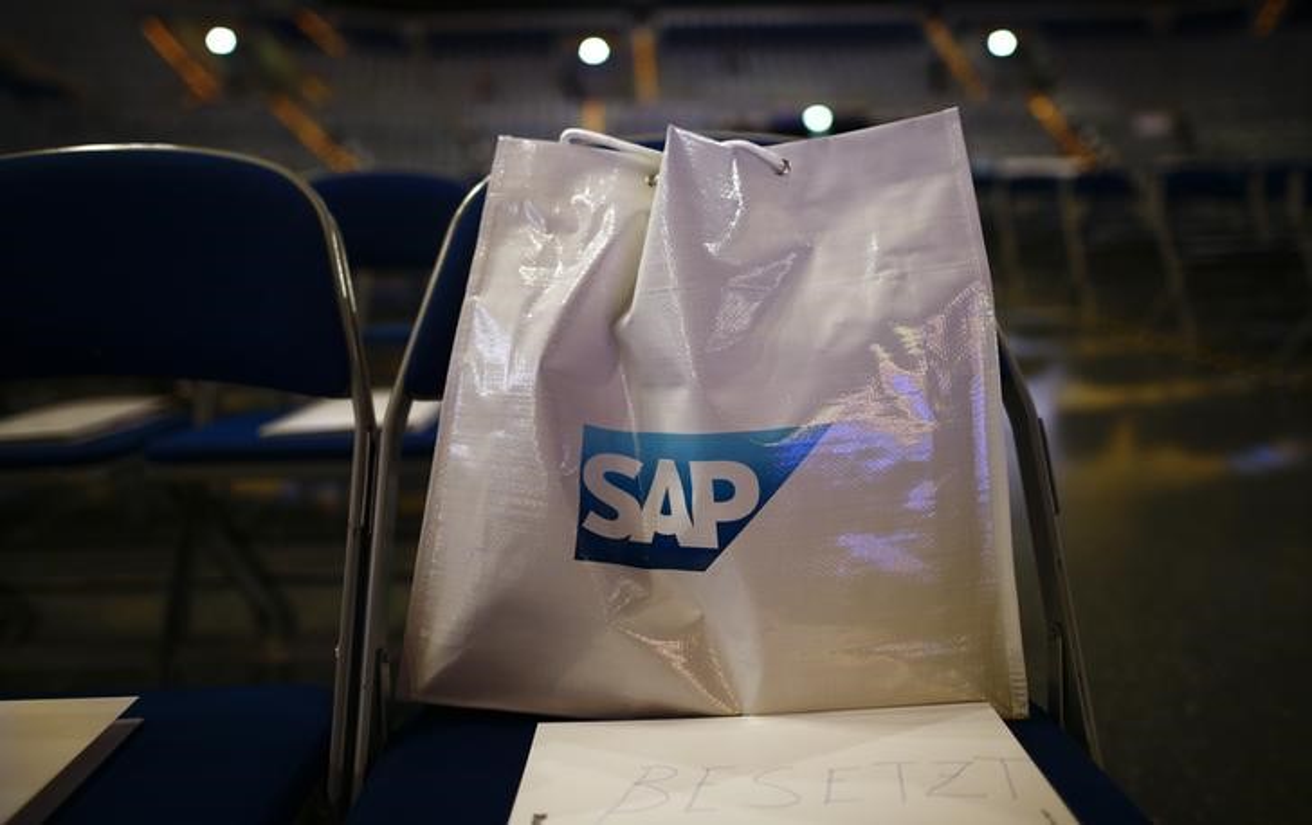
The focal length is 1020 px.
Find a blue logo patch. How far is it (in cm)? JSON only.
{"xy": [678, 492], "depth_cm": 67.4}
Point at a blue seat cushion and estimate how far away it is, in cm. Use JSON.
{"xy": [265, 447], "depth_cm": 121.8}
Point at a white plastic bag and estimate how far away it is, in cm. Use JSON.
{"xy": [721, 442], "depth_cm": 67.4}
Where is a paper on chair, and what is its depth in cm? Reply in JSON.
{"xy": [345, 417], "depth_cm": 135.4}
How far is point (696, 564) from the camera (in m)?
0.666
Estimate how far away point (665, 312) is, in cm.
69.8
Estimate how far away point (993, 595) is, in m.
0.662
